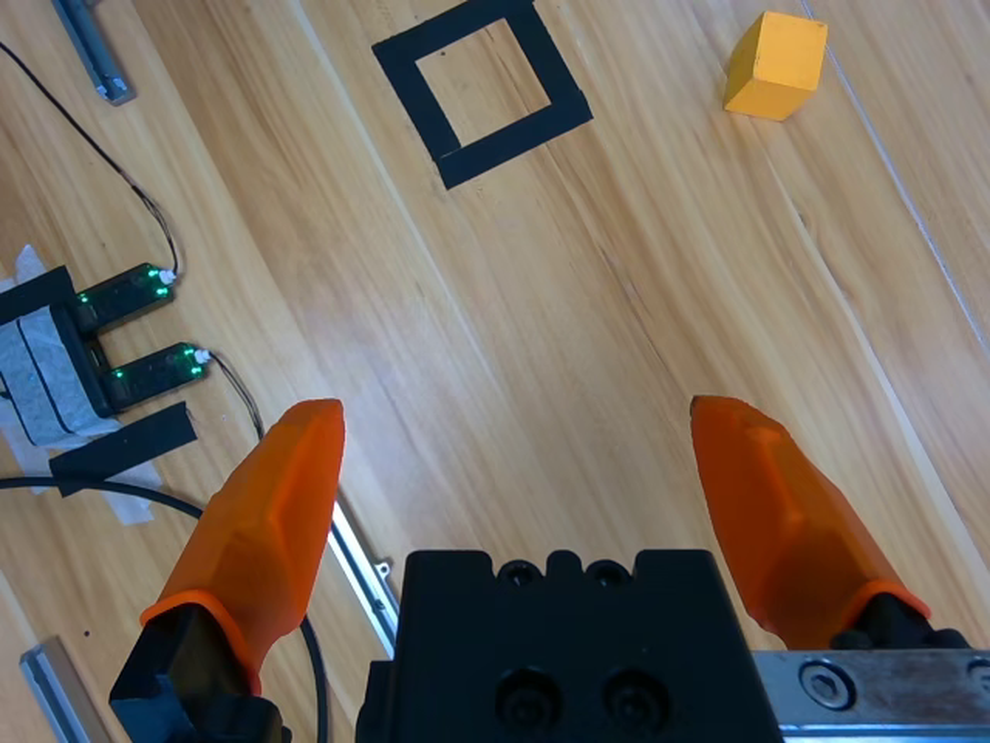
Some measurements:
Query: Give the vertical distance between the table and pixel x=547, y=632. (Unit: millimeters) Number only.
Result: 299
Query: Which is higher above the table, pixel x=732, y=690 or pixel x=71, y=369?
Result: pixel x=732, y=690
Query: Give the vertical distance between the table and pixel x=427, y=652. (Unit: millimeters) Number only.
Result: 302
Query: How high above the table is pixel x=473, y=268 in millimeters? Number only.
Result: 0
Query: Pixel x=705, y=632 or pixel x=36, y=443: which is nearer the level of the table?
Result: pixel x=36, y=443
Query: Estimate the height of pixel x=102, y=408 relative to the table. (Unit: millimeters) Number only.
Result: 18
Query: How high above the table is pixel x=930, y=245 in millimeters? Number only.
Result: 0
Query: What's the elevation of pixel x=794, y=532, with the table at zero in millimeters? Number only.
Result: 270
